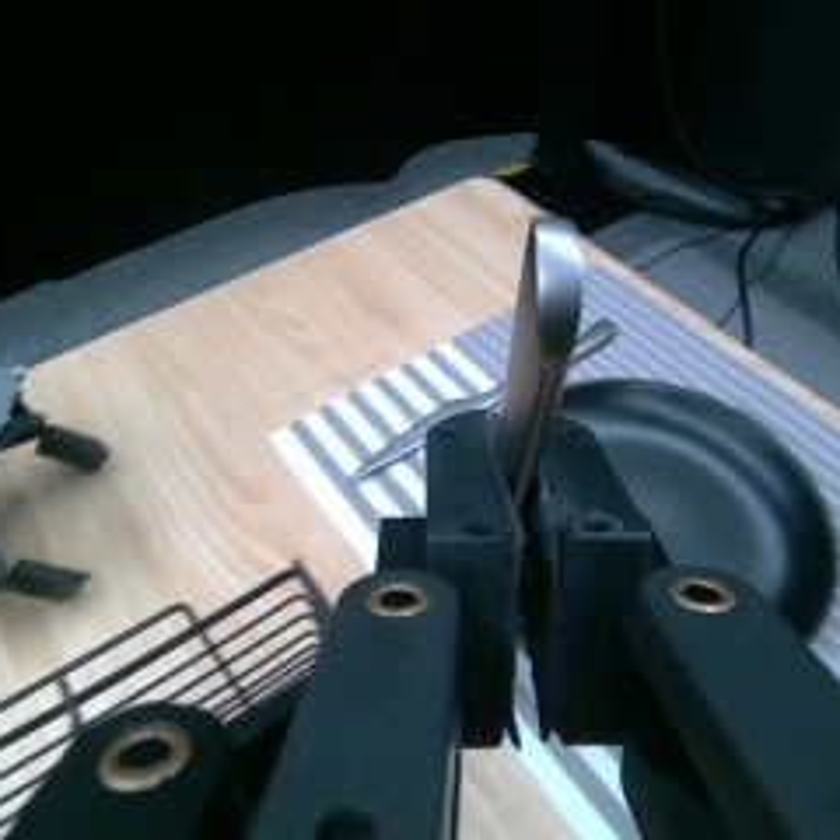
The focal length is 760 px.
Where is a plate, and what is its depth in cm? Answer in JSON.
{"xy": [722, 488], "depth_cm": 45.7}
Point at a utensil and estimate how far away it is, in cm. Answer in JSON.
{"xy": [386, 456], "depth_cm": 49.1}
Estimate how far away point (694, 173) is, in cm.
172.4
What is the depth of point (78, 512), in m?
0.478
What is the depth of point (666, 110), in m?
1.657
